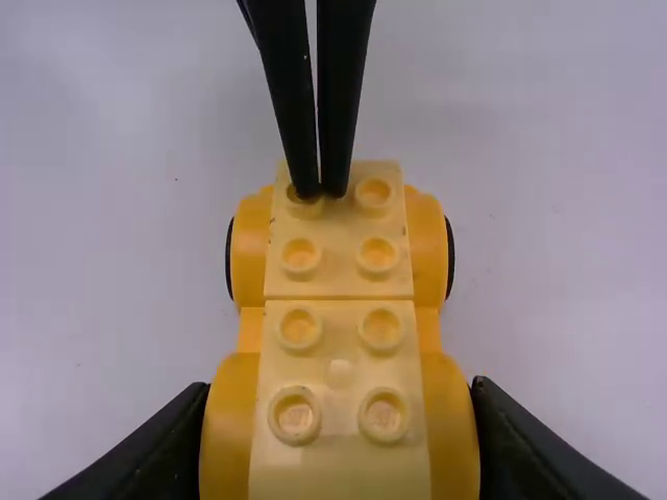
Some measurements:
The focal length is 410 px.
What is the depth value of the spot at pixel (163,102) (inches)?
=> 7.0 inches
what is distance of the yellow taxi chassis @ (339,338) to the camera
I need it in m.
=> 0.081 metres
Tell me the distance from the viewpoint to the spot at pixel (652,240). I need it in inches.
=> 5.5 inches
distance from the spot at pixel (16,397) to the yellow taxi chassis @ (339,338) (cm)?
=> 10.1 centimetres
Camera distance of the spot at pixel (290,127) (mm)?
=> 76 millimetres
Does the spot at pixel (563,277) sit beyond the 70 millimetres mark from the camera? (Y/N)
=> Y
